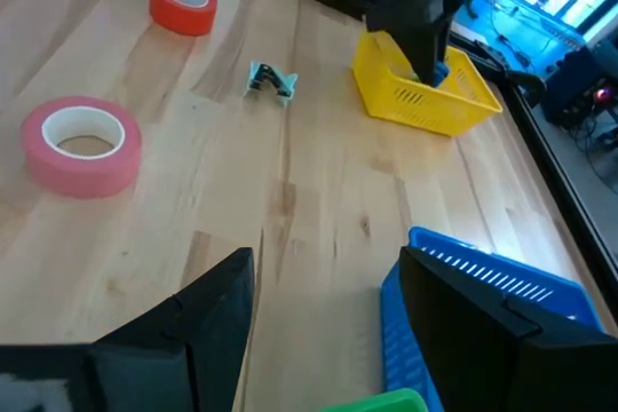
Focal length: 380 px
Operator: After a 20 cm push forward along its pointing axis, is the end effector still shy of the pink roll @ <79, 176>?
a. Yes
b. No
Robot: b
